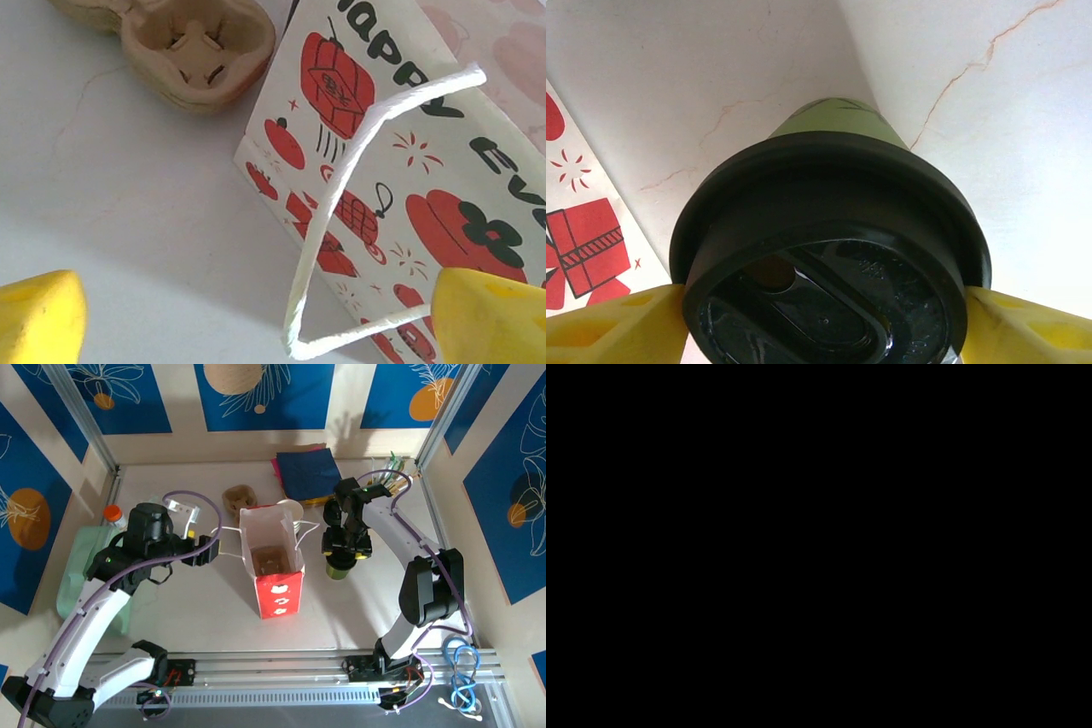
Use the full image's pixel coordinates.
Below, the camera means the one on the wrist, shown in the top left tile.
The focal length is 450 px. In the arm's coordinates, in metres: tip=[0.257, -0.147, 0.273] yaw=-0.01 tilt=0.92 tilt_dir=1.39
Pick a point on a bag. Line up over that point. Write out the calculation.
Bag: at (434, 115)
Spot straight below the gripper: (181, 331)
Offset right in the image: about 0.068 m
Offset up in the image: about 0.061 m
Image right, in the arm's axes = (cos(yaw), sin(yaw)) = (cos(-0.01), sin(-0.01)) = (1.000, -0.010)
Image up, in the arm's axes = (-sin(yaw), cos(yaw)) = (0.010, 1.000)
Move = offset right * image right + offset up * image up = 0.068 * (1.000, -0.010) + 0.061 * (0.010, 1.000) = (0.069, 0.060) m
Target = tip + move = (0.257, -0.147) + (0.069, 0.060) = (0.326, -0.087) m
Distance to move = sqrt(0.069^2 + 0.060^2) = 0.091 m
Already lined up (within 0.02 m)? 0.091 >= 0.02, so no
